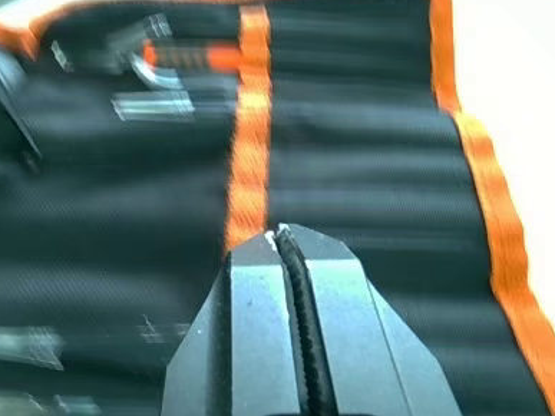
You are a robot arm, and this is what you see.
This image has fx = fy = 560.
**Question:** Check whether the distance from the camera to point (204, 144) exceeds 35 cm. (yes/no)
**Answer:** No.

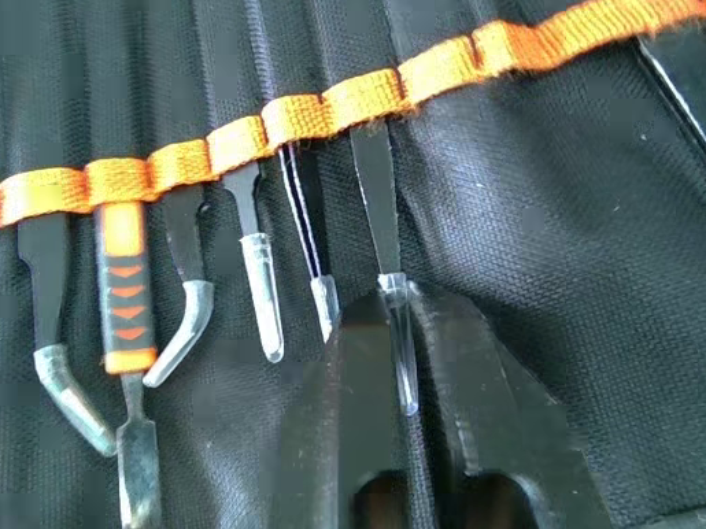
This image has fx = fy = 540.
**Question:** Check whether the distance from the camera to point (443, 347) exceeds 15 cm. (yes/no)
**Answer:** No.

